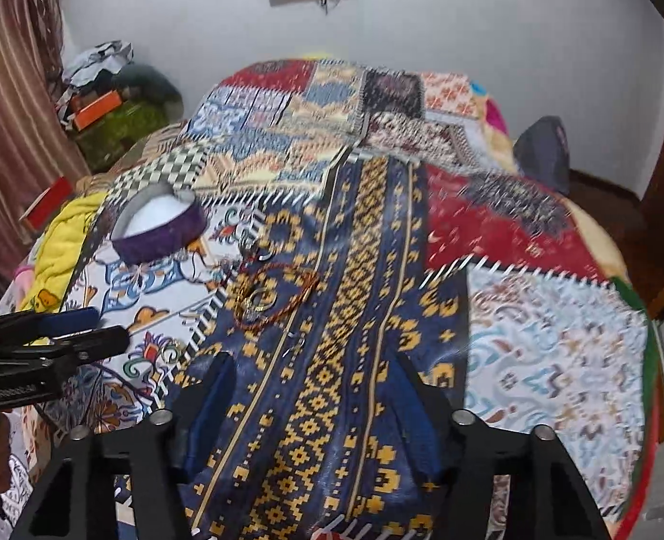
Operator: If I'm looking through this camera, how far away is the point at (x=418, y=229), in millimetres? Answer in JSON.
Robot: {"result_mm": 236}
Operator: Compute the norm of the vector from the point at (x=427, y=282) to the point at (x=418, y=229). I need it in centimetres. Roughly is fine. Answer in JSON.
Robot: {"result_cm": 7}
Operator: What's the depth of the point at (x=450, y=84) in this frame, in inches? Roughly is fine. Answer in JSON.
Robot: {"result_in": 23}
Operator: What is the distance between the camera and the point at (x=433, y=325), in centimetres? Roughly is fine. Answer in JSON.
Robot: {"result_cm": 15}
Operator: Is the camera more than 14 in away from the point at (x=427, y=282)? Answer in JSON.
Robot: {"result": false}
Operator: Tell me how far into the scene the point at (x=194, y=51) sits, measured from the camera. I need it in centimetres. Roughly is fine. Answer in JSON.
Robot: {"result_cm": 116}
